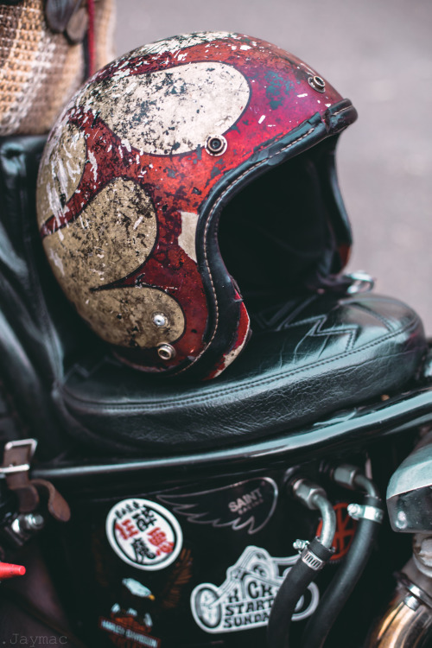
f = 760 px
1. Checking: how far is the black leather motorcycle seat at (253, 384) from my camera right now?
58.6 centimetres.
